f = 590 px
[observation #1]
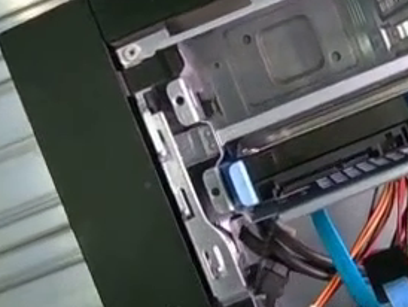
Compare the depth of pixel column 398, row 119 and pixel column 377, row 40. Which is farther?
Pixel column 377, row 40
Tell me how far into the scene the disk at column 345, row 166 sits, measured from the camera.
About 0.22 metres
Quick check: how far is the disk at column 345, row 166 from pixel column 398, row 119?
About 0.03 metres
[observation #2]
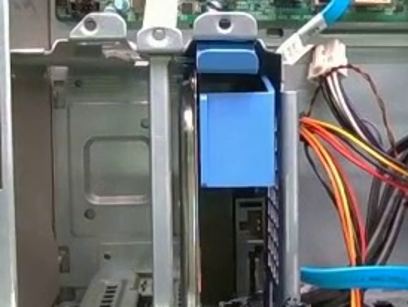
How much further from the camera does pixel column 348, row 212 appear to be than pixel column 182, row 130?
About 0.08 metres
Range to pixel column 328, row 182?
About 0.28 metres
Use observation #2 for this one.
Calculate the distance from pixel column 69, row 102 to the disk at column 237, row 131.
About 0.17 metres
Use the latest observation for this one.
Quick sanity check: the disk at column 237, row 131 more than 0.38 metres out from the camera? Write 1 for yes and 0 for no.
0
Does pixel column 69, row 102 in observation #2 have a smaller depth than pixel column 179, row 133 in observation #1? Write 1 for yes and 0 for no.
0
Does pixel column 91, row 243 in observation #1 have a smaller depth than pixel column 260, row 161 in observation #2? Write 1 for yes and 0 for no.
0
